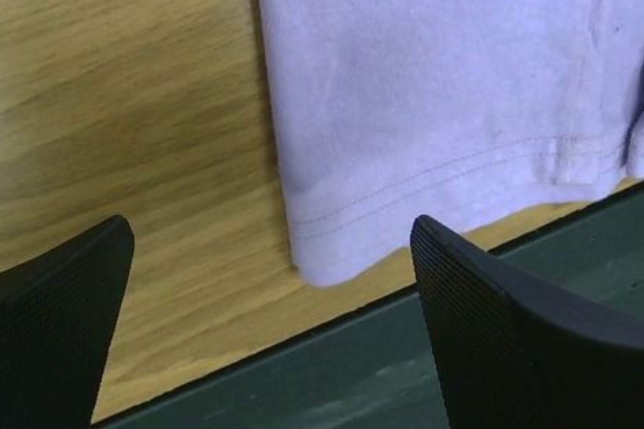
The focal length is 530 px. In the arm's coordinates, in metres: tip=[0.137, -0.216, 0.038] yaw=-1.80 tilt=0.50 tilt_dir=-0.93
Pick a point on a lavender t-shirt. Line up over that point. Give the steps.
Lavender t-shirt: at (491, 2)
Where the gripper would land: (241, 179)
Gap right in the image: about 0.085 m
Gap up in the image: about 0.051 m
Image right, in the arm's axes = (cos(yaw), sin(yaw)) = (cos(-1.80), sin(-1.80)) = (-0.227, -0.974)
Image up, in the arm's axes = (-sin(yaw), cos(yaw)) = (0.974, -0.227)
Move = gap right * image right + gap up * image up = 0.085 * (-0.227, -0.974) + 0.051 * (0.974, -0.227) = (0.030, -0.094) m
New position = tip + move = (0.137, -0.216) + (0.030, -0.094) = (0.167, -0.310) m
Distance to move = sqrt(0.030^2 + (-0.094)^2) = 0.099 m
Lined up already (within 0.02 m)? 0.099 >= 0.02, so no
